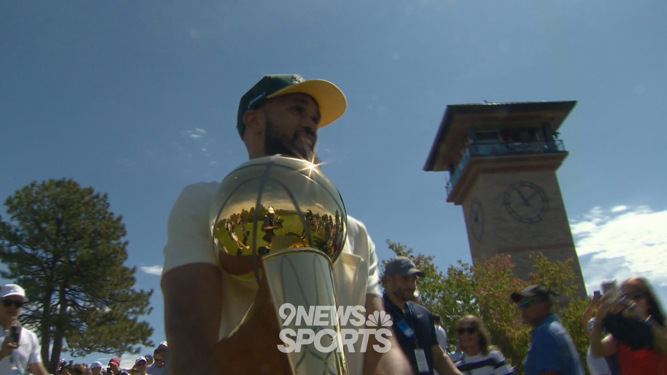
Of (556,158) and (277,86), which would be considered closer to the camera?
(277,86)

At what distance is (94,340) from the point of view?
19766 mm

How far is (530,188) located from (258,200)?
2658cm

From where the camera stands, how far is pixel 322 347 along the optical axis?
2.08 ft

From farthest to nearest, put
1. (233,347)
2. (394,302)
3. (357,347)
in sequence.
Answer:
(394,302)
(357,347)
(233,347)

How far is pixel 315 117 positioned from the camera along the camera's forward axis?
1100 millimetres

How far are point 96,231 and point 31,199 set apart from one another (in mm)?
3160

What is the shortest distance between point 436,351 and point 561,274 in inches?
727

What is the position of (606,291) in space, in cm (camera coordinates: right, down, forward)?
(198, 75, 340)

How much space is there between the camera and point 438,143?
27953 mm

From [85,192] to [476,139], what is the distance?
20.6 m

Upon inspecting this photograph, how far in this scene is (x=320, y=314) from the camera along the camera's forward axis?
0.65 metres

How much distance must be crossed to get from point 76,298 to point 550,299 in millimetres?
22069

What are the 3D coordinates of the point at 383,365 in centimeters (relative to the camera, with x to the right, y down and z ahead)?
(11, 38, 101)

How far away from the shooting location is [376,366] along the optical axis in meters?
1.01

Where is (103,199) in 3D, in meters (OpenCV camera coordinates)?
(-11.64, 0.59, 23.69)

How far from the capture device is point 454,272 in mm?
19344

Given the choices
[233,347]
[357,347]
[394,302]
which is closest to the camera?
[233,347]

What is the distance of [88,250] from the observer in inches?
843

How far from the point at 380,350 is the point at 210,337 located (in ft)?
1.48

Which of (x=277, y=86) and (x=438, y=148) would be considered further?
(x=438, y=148)

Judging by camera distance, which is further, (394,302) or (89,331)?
(89,331)

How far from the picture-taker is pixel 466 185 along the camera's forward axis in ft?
87.2
